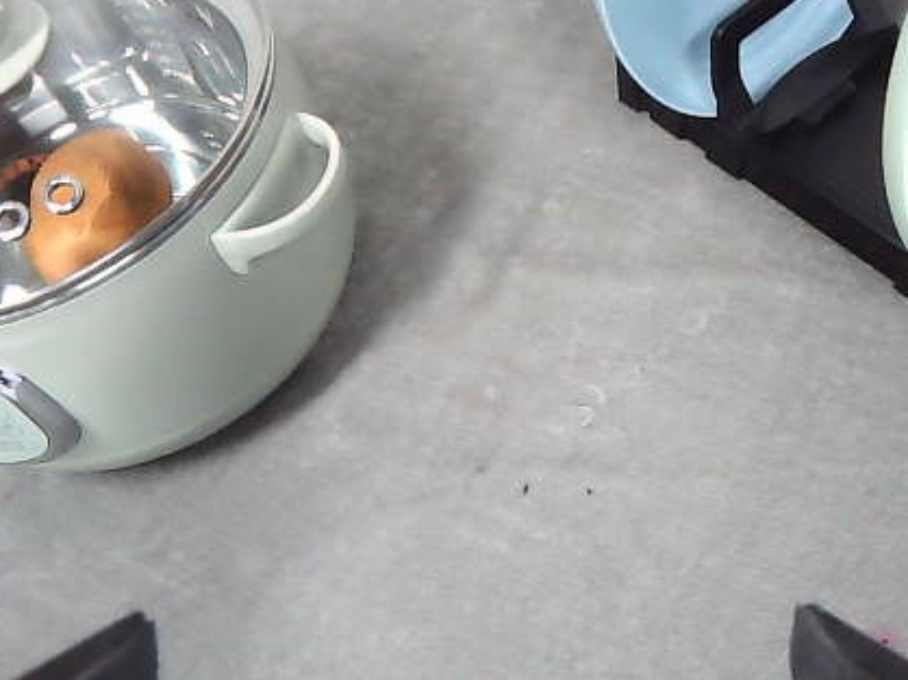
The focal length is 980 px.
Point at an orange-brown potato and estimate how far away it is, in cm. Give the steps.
Location: (124, 181)
Edge pixels: (25, 239), (151, 154)
Size in pixels = √((151 − 25)² + (239 − 154)²) = 152 px
Actual size ≈ 7.3 cm
Distance from the camera = focal length × actual size ÷ size in pixels = 980 × 7.3 ÷ 152 = 47.1 cm
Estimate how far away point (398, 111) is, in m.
0.591
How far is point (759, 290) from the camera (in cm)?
48.1
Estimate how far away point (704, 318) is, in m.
0.478
